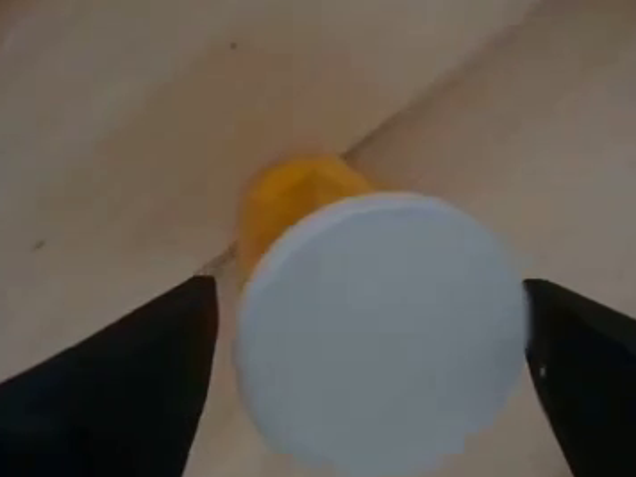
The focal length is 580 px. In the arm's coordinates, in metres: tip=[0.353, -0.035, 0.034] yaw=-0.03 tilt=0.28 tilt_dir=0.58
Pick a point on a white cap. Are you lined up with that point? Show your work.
White cap: pixel (376, 329)
Going straight down, the gripper lands at: (378, 309)
Gap right in the image ~ -0.009 m
Gap up in the image ~ 0.007 m, after correcting for the viewing angle (in raw pixels, the point is below the landing spot)
Image right, in the arm's axes = (cos(yaw), sin(yaw)) = (cos(-0.03), sin(-0.03)) = (1.000, -0.030)
Image up, in the arm's axes = (-sin(yaw), cos(yaw)) = (0.030, 1.000)
Move = gap right * image right + gap up * image up = -0.009 * (1.000, -0.030) + 0.007 * (0.030, 1.000) = (-0.009, 0.007) m
Target = tip + move = (0.353, -0.035) + (-0.009, 0.007) = (0.344, -0.028) m
Length of the move = sqrt((-0.009)**2 + 0.007**2) = 0.011 m
Lined up (within 0.02 m)? 0.011 < 0.02, so yes
